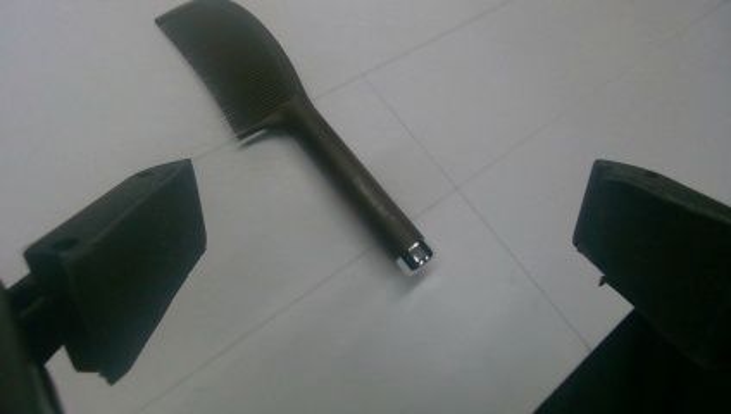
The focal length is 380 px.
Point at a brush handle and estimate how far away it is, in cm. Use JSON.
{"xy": [392, 226], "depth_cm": 18.2}
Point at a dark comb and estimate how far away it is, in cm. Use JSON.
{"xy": [230, 47], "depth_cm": 22.4}
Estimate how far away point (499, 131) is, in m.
0.231
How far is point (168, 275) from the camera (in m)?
0.074
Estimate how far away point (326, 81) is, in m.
0.229
